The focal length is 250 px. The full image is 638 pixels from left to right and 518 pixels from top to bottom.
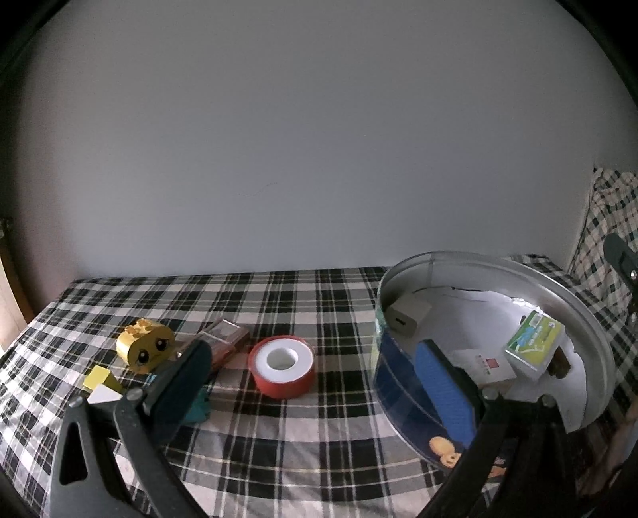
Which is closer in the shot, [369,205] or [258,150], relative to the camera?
[258,150]

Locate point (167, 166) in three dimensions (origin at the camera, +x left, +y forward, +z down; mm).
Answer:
(225, 307, -163)

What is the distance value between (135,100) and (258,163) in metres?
0.26

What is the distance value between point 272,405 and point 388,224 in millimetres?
302

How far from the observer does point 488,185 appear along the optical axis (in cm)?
33.0

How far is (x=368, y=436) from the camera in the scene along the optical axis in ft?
0.48

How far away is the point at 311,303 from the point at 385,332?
160 mm

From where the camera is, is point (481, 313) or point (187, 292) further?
point (187, 292)

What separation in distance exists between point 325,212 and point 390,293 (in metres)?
0.16

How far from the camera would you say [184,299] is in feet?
1.05

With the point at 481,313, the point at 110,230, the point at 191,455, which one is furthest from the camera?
the point at 110,230

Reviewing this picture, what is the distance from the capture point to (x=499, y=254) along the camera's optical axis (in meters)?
0.40

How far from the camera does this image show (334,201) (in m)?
0.34

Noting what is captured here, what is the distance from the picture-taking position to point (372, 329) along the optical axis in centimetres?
25.9

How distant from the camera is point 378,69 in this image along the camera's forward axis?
0.818 feet

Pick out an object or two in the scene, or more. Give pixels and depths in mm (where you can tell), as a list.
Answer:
- white charger (409, 315): 228 mm
- white card box (485, 365): 152 mm
- green-labelled clear box (536, 345)
- yellow toy block (146, 345): 189 mm
- checked bed (319, 438): 148 mm
- round tin (590, 319)

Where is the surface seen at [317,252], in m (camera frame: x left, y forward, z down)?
(-0.009, 0.382, -0.029)

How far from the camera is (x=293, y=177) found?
1.077 feet
